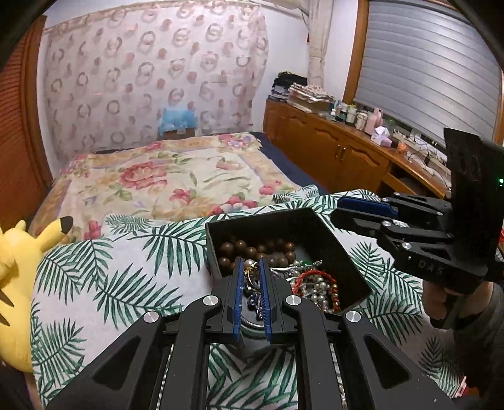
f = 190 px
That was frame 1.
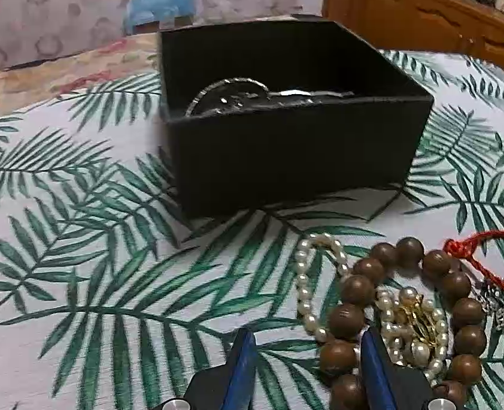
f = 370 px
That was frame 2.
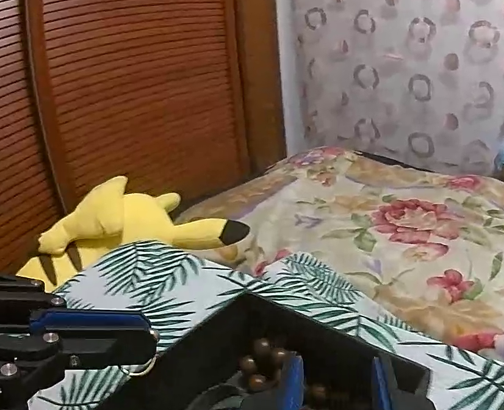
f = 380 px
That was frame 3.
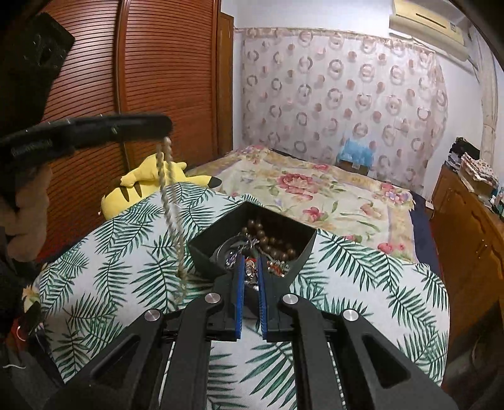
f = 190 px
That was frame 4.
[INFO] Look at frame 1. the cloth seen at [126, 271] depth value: 7.4 inches
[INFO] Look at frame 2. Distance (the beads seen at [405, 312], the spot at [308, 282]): 1.7 inches
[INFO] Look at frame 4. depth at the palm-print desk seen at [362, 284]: 9.4 inches
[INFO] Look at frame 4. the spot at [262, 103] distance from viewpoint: 77.8 inches
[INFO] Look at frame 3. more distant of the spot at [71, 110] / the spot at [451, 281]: The spot at [71, 110]
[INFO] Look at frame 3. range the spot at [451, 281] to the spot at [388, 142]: 57.2 inches
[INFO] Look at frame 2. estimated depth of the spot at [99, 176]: 8.1 inches
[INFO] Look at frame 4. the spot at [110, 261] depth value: 10.7 inches
